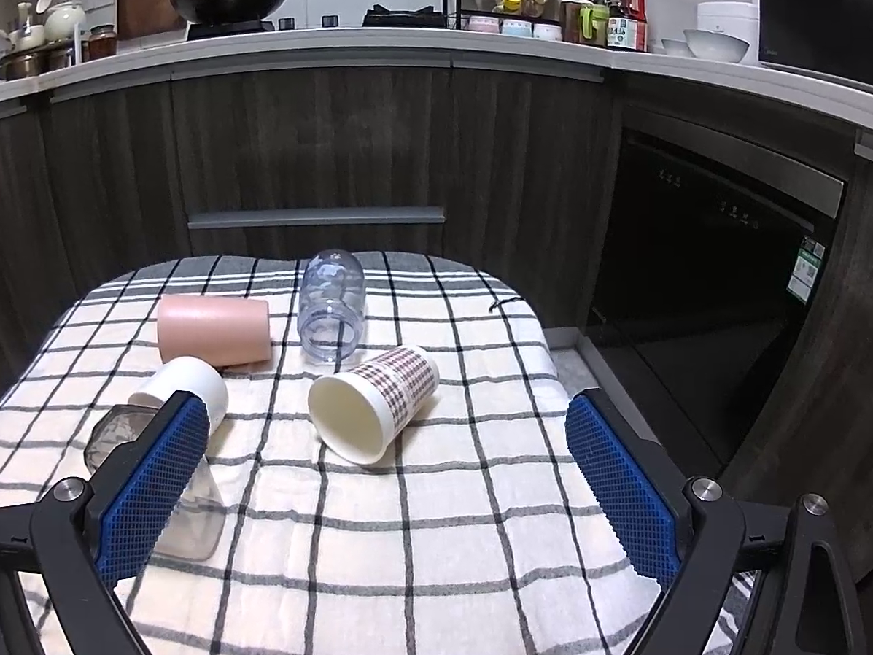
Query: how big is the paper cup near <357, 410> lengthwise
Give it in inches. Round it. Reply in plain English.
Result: In the real world, the longest dimension of the paper cup near <357, 410> is about 4 inches.
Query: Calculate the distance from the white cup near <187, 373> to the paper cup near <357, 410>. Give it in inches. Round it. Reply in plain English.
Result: The distance separating the white cup near <187, 373> and the paper cup near <357, 410> is roughly 5 inches.
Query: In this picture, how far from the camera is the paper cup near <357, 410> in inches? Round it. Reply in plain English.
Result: As far as I can tell, the paper cup near <357, 410> is 12 inches from the camera.
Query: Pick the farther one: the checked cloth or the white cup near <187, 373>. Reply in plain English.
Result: Between the checked cloth and the white cup near <187, 373>, the more distant from the lens is the white cup.
